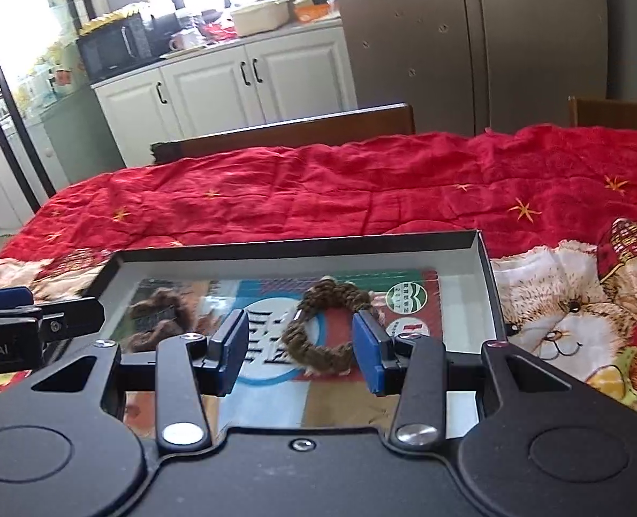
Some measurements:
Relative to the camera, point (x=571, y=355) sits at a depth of 21 cm.
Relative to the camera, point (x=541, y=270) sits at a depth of 27 cm.
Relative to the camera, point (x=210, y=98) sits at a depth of 168 cm.
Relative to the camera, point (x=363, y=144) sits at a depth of 48 cm.
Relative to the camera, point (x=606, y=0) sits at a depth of 82 cm.
